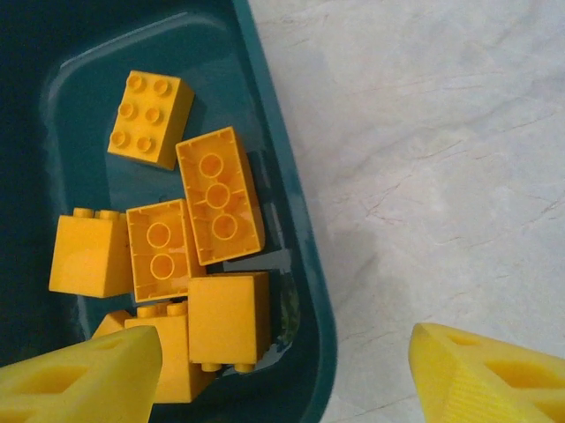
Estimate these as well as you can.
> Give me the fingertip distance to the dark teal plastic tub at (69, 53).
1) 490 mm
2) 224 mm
2
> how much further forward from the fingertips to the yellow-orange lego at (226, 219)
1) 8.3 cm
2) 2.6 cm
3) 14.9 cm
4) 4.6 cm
1
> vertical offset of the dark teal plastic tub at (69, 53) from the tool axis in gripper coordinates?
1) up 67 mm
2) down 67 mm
1
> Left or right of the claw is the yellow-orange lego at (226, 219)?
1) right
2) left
2
